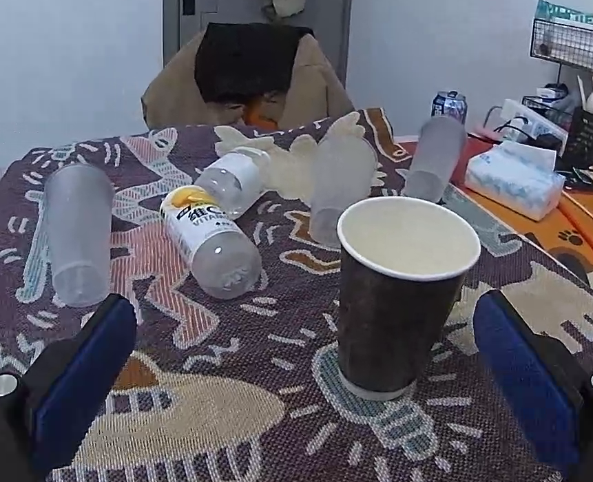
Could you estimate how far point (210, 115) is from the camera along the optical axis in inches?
45.49

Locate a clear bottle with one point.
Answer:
(211, 243)

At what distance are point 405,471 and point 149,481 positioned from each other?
165 millimetres

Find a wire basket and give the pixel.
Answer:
(589,47)

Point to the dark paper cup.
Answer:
(400, 298)

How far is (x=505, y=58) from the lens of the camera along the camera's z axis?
3.554ft

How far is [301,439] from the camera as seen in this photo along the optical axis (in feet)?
0.89

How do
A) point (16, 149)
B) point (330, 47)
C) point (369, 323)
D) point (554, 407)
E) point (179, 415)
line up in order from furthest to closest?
point (330, 47)
point (16, 149)
point (179, 415)
point (369, 323)
point (554, 407)

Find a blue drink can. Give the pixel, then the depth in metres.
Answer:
[450,107], 0.675 metres

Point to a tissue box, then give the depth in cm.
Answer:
(514,177), 55.2 cm

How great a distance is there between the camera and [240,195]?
1.597 ft

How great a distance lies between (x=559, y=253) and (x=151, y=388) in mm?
491

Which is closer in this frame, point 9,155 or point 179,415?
point 179,415

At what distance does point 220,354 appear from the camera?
32.6cm

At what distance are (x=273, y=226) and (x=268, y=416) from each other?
0.26 metres

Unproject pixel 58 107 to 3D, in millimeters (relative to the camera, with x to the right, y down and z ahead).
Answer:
(-1063, -554, 1599)

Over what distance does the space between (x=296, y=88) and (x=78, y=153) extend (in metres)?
0.64

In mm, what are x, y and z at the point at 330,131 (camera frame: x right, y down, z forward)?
(57, -186, 701)

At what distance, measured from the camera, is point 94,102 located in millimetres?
1655

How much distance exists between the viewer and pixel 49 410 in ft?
0.23

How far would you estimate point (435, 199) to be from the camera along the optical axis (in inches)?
21.71
